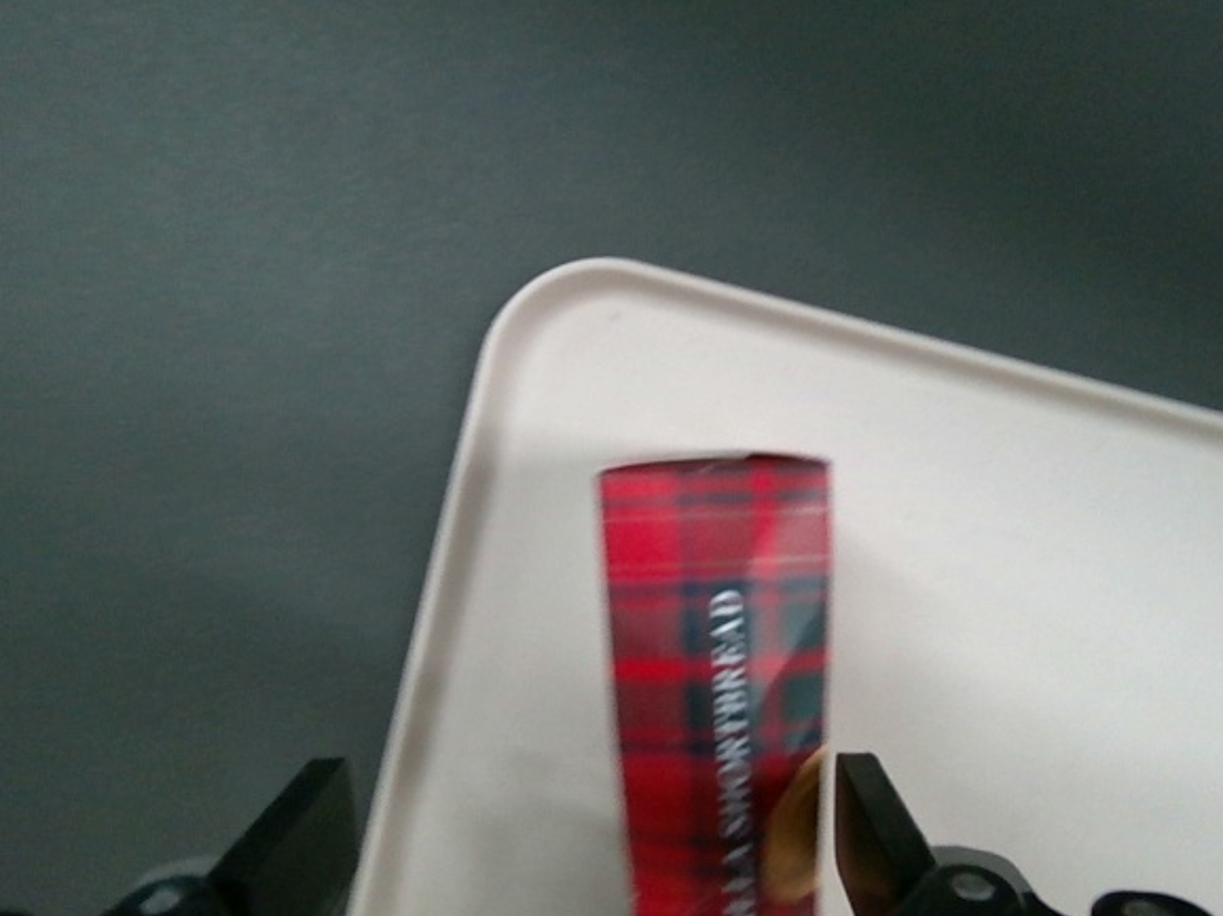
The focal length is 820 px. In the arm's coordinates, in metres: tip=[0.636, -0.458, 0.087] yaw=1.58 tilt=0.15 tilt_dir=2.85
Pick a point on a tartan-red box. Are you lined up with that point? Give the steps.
Tartan-red box: pixel (716, 699)
Where the gripper would land: (594, 670)
Gap right in the image ≈ 0.024 m
Gap up in the image ≈ 0.015 m (measured in the arm's xy plane; from this camera angle, the point appears below the landing spot)
Image right, in the arm's axes = (cos(yaw), sin(yaw)) = (cos(1.58), sin(1.58)) = (-0.009, 1.000)
Image up, in the arm's axes = (-sin(yaw), cos(yaw)) = (-1.000, -0.009)
Move = gap right · image right + gap up · image up = 0.024 · (-0.009, 1.000) + 0.015 · (-1.000, -0.009) = (-0.015, 0.024) m
Goal = tip + move = (0.636, -0.458) + (-0.015, 0.024) = (0.621, -0.434) m
Distance to move = √((-0.015)² + 0.024²) = 0.028 m
Lined up (within 0.02 m)? 0.028 ≥ 0.02, so no
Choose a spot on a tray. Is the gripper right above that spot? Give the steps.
Tray: pixel (1067, 572)
Where the gripper would land: (594, 670)
Gap right in the image ≈ 0.143 m
Gap up in the image ≈ 0.026 m
Image right, in the arm's axes = (cos(yaw), sin(yaw)) = (cos(1.58), sin(1.58)) = (-0.009, 1.000)
Image up, in the arm's axes = (-sin(yaw), cos(yaw)) = (-1.000, -0.009)
Move = gap right · image right + gap up · image up = 0.143 · (-0.009, 1.000) + 0.026 · (-1.000, -0.009) = (-0.027, 0.143) m
Goal = tip + move = (0.636, -0.458) + (-0.027, 0.143) = (0.609, -0.315) m
Distance to move = √((-0.027)² + 0.143²) = 0.146 m
Lined up (within 0.02 m)? 0.146 ≥ 0.02, so no
